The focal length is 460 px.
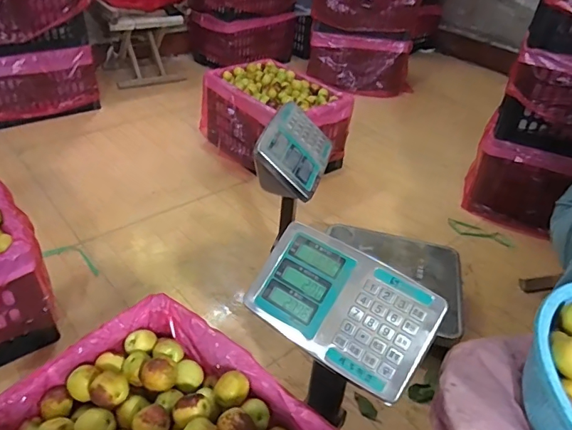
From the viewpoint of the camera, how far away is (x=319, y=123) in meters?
1.42

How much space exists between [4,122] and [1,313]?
3.846 feet

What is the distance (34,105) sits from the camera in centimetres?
177.4

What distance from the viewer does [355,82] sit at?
2243 mm

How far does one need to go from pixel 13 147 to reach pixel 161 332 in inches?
54.20

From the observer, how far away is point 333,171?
1.63 meters

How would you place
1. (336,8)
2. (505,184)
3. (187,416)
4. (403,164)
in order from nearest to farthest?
(187,416), (505,184), (403,164), (336,8)

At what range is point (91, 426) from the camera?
0.50 m

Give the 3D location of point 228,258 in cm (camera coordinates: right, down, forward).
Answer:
(-15.0, 11.1, 118.2)

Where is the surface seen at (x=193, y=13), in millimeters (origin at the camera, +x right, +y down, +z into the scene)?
(-464, -1015, 2299)

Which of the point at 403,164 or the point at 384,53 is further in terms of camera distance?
the point at 384,53

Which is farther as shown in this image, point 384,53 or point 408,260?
point 384,53

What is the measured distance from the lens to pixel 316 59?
2.26 meters

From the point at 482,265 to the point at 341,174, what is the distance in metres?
0.57

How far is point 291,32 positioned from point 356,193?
54.66 inches

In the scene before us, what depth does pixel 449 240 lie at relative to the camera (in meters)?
1.35

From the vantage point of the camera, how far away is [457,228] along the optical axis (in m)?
1.39

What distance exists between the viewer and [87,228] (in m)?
1.27

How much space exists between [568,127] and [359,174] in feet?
2.10

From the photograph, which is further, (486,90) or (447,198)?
(486,90)

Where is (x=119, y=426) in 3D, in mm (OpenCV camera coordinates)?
(-186, 236, 510)

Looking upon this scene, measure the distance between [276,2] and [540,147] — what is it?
1.55 metres

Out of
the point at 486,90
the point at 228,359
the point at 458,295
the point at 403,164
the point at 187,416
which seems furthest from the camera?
the point at 486,90
